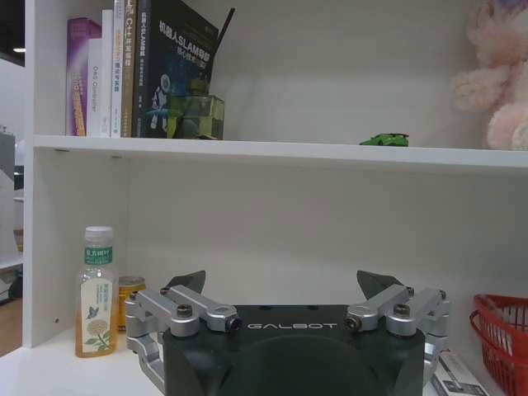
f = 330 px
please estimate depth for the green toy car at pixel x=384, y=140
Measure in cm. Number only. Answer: 42.6
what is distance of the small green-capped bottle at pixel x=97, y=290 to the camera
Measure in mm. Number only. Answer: 500
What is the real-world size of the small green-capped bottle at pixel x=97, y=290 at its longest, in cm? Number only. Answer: 20.5
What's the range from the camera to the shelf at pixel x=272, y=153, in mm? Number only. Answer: 417
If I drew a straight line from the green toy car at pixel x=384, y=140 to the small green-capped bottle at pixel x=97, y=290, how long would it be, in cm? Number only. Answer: 47.5
